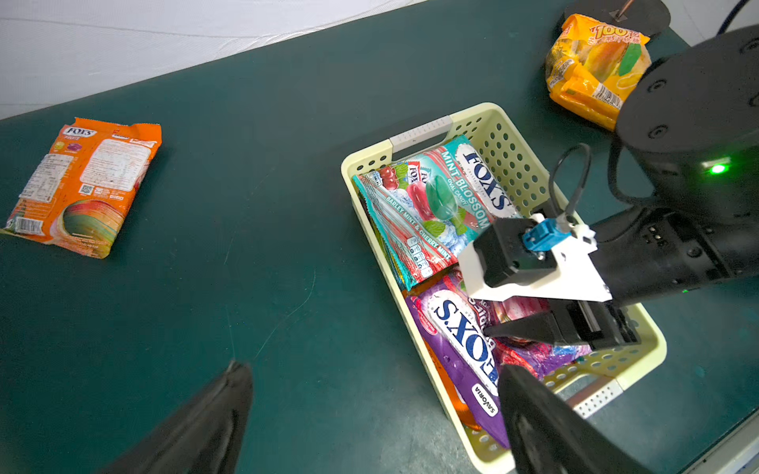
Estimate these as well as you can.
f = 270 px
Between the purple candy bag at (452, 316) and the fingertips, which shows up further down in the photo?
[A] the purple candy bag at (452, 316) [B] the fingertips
[B] the fingertips
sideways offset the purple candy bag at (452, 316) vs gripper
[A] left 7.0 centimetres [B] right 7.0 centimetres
[B] right 7.0 centimetres
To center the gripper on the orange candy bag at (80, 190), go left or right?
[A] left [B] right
[A] left
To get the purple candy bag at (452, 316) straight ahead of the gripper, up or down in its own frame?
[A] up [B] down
[B] down
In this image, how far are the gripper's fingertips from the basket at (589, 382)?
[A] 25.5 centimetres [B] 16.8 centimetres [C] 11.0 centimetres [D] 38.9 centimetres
[A] 25.5 centimetres
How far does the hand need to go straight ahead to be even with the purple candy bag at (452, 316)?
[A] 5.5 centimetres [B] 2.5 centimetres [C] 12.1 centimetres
[C] 12.1 centimetres
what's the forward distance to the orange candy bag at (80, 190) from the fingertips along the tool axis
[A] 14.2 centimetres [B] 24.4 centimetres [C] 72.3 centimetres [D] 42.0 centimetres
[B] 24.4 centimetres
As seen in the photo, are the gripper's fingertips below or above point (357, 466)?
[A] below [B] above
[B] above
